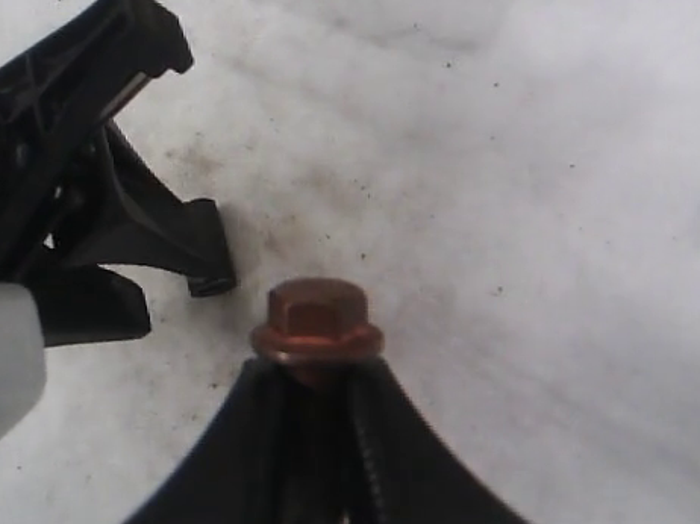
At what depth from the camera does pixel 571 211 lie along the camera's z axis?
0.762 feet

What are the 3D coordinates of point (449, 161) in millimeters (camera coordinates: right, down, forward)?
(34, -34, 250)

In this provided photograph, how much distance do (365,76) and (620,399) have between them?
0.447ft

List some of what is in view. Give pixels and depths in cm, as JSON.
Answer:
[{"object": "copper bolt", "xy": [315, 327], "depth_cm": 10.5}]

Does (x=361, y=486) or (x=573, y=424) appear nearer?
(x=361, y=486)

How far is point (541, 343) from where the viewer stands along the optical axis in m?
0.232

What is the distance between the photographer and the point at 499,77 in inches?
9.70

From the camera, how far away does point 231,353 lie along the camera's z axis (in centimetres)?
27.8

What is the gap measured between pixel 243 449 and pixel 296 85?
21.1 centimetres

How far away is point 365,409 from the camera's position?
0.099m

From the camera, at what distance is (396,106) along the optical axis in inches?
10.26

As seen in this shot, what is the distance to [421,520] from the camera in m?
0.075

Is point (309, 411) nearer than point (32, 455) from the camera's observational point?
Yes

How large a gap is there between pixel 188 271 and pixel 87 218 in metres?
0.056

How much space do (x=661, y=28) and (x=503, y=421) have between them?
12.9 cm

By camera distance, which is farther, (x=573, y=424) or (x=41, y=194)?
(x=573, y=424)

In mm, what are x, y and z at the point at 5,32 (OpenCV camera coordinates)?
(-168, -112, 350)

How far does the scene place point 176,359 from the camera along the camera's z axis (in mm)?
288
